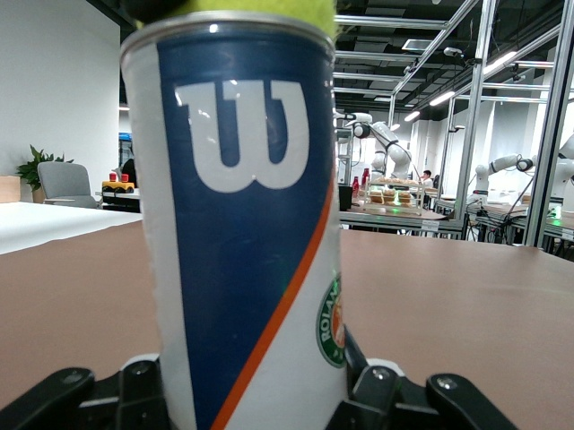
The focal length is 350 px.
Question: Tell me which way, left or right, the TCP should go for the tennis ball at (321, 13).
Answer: Right.

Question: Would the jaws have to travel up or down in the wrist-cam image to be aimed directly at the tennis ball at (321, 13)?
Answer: Up.

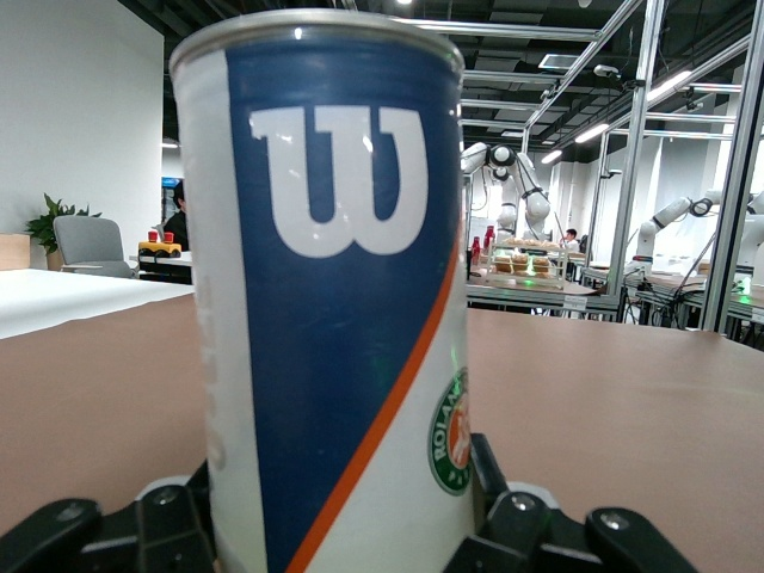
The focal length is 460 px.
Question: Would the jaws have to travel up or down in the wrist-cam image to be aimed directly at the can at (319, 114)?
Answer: Up.

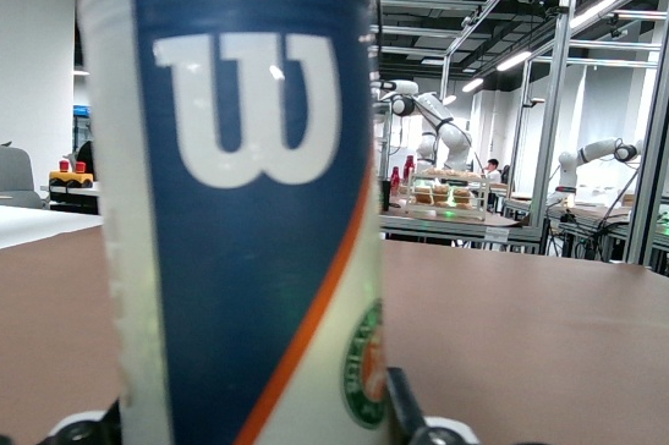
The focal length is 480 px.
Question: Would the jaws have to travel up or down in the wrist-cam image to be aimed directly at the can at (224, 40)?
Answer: Up.

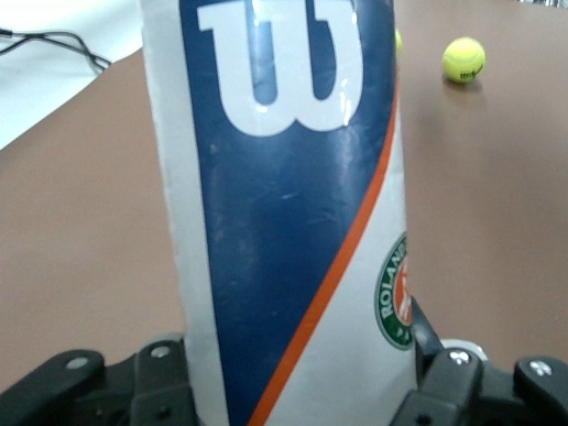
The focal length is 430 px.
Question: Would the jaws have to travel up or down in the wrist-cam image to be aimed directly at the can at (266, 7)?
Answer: Up.

